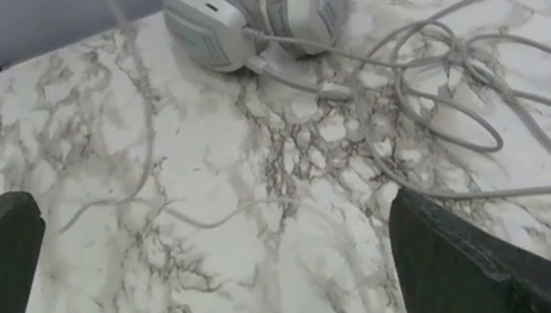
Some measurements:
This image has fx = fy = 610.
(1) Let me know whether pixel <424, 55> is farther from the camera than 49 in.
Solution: no
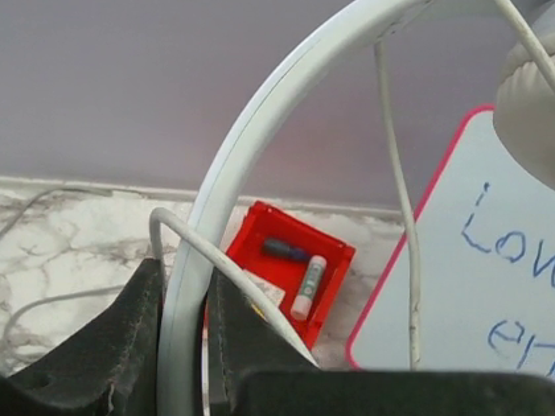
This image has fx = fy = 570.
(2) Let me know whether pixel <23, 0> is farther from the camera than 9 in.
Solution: yes
